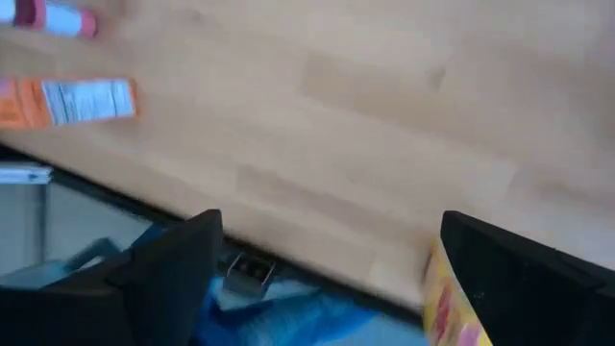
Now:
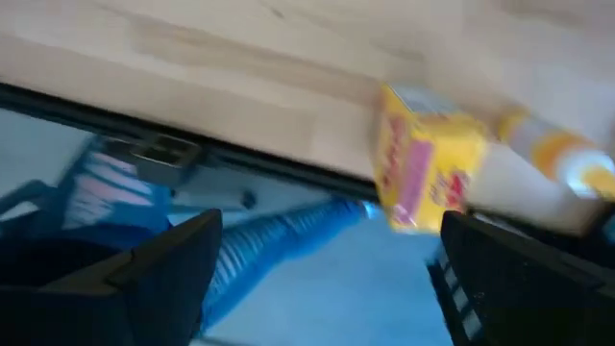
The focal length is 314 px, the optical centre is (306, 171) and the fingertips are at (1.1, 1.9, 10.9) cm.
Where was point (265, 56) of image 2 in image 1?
[337, 203]
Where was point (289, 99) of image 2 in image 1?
[353, 236]
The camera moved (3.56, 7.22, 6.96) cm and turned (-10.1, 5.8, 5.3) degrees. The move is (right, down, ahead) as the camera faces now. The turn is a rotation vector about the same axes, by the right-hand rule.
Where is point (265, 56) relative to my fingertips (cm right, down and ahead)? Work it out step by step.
Match in image 1: (337, 203)
Lens distortion: small
Without the rotation = (337, 203) rotated by (10.1, -5.8, -5.3) degrees = (305, 146)
Shift in y = 146 - 56 = 90 px
Pixels from centre = 146 - 171 = -25 px
Depth = (focal length * move down - pixels from centre * move ahead) / shift = (314 * 7.22 - (-25) * 6.96) / 90 = (2267.08 - (-174)) / 90 = 2441.08 / 90 = 27.1 cm
Right of the camera = (x - centre x) * depth / focal length = (265 - 306) * 27.1 / 314 = -3.5 cm
Down from the camera = (y - centre y) * depth / focal length = (56 - 171) * 27.1 / 314 = -9.9 cm
Offset = (right, down, depth) - fingertips = (-3.5, -9.9, 27.1) - (1.1, 1.9, 10.9) = (-4.6, -11.8, 16.2) cm
If I closed now, would that point be between the fingertips? no
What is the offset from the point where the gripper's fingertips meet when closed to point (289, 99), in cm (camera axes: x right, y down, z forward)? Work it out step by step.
Match in image 1: (353, 236)
Lens distortion: small
Without the rotation = (353, 236) rotated by (10.1, -5.8, -5.3) degrees = (323, 176)
Shift in y = 176 - 99 = 77 px
Pixels from centre = 176 - 171 = 5 px
Depth = (focal length * move down - pixels from centre * move ahead) / shift = (314 * 7.22 - 5 * 6.96) / 77 = (2267.08 - 34.8) / 77 = 2232.28 / 77 = 29.0 cm
Right of the camera = (x - centre x) * depth / focal length = (289 - 306) * 29.0 / 314 = -1.6 cm
Down from the camera = (y - centre y) * depth / focal length = (99 - 171) * 29.0 / 314 = -6.6 cm
Offset = (right, down, depth) - fingertips = (-1.6, -6.6, 29.0) - (1.1, 1.9, 10.9) = (-2.7, -8.5, 18.1) cm
If I closed now, would that point be between the fingertips? no
